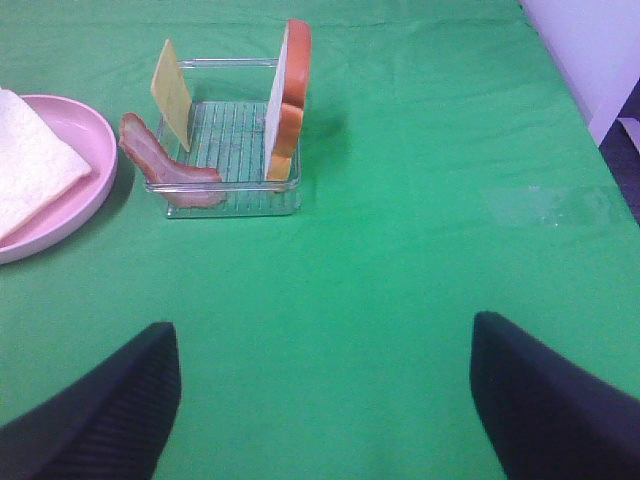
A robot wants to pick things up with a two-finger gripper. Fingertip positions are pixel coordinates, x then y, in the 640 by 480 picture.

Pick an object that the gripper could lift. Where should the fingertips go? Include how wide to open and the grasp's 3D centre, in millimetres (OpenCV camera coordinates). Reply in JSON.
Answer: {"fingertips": [[262, 90], [331, 92]], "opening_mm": 58, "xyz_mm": [-19, -110, 421]}

